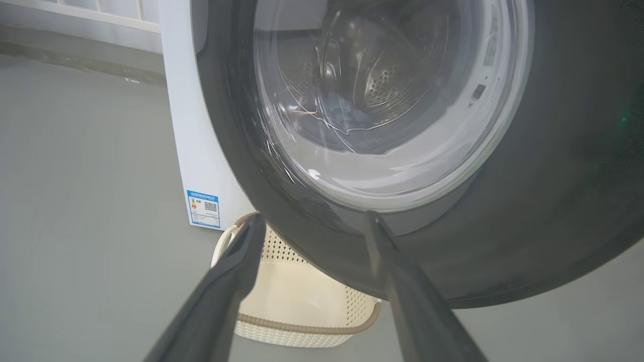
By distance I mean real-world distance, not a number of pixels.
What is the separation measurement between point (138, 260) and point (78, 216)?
19.8cm

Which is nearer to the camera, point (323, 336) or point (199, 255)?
point (323, 336)

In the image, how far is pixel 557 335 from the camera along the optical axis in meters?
0.553

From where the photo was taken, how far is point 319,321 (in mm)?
497

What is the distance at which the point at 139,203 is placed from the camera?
61.0 cm

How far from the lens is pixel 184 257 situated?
0.530 m

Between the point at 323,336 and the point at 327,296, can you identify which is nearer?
the point at 323,336

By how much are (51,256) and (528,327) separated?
1.050 meters

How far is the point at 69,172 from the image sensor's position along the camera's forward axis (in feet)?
2.052

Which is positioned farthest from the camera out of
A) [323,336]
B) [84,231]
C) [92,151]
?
[92,151]

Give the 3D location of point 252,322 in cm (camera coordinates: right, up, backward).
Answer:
(-9.9, -20.9, -34.2)

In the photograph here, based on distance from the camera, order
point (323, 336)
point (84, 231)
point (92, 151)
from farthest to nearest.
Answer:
point (92, 151) → point (84, 231) → point (323, 336)

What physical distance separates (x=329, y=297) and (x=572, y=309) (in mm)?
664

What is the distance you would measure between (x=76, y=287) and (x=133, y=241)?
12.4 centimetres

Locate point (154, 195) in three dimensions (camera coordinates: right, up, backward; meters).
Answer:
(-0.448, -0.058, -0.642)

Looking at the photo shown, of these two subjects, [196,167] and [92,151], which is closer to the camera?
[196,167]

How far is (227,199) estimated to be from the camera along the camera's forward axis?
516 millimetres

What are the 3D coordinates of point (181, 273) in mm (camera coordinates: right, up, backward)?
(-291, -207, -499)

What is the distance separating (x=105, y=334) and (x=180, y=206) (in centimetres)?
30.1

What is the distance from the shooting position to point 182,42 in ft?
1.121

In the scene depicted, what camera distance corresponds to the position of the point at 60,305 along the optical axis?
40.0 cm

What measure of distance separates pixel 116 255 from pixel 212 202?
0.225 m

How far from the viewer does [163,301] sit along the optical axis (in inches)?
17.66
